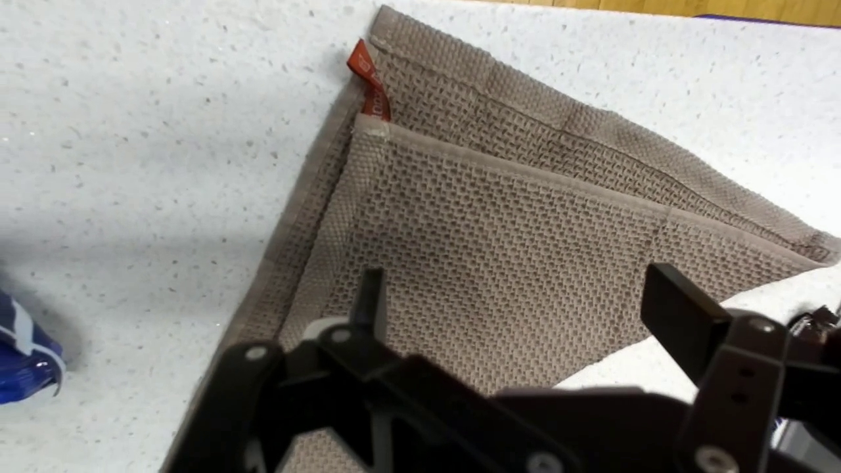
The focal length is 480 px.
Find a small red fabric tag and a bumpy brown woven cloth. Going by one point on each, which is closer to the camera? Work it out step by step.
Small red fabric tag: at (378, 109), depth ~ 23.3 cm
Bumpy brown woven cloth: at (509, 196), depth ~ 26.9 cm
Depths: 23.3 < 26.9
Closer: small red fabric tag
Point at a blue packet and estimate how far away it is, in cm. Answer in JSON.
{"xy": [33, 368], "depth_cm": 21.3}
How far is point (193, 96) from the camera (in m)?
0.215
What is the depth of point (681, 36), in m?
0.259
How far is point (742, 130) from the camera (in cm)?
29.2
